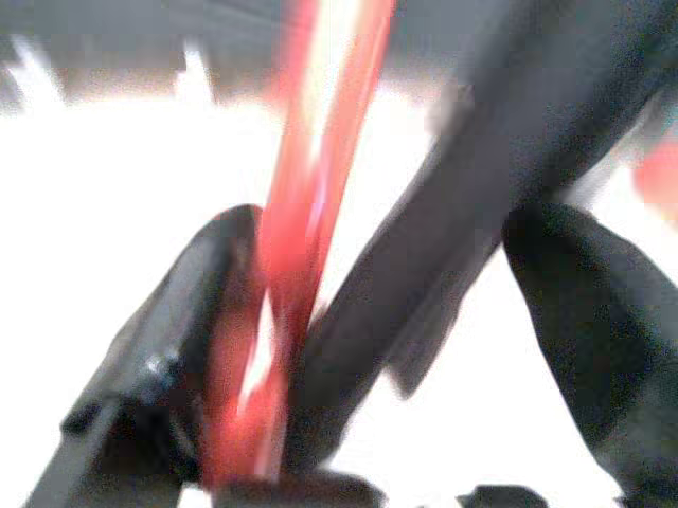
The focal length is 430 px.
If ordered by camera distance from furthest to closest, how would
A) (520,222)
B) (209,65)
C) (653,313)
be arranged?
(209,65) > (520,222) > (653,313)

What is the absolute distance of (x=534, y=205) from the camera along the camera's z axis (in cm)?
8.3

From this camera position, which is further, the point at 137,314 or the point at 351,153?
the point at 351,153

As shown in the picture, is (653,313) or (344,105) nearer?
(653,313)

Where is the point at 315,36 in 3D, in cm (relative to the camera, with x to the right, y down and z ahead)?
(-0.5, -4.5, 8.8)

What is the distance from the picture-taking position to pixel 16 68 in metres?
0.90

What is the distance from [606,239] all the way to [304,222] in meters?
0.05

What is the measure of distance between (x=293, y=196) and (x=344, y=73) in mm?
30

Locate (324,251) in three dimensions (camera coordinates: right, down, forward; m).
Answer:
(-0.003, 0.000, 0.083)

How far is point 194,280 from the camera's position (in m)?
0.07

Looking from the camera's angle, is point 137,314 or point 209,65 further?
point 209,65

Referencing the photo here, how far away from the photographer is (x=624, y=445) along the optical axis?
0.214ft

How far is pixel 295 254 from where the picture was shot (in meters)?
0.08

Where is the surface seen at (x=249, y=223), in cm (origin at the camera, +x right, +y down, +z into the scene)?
(-1.8, -0.5, 8.3)

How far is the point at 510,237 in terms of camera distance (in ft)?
0.29

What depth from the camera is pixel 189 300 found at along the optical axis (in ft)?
0.22

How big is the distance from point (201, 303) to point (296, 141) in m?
0.04

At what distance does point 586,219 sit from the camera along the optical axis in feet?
0.24

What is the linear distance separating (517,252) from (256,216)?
5.5cm

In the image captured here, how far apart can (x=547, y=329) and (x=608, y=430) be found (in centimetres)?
2.1

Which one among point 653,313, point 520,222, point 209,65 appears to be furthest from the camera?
point 209,65

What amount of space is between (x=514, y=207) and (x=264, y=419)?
64mm

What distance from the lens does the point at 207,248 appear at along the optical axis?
0.259 feet
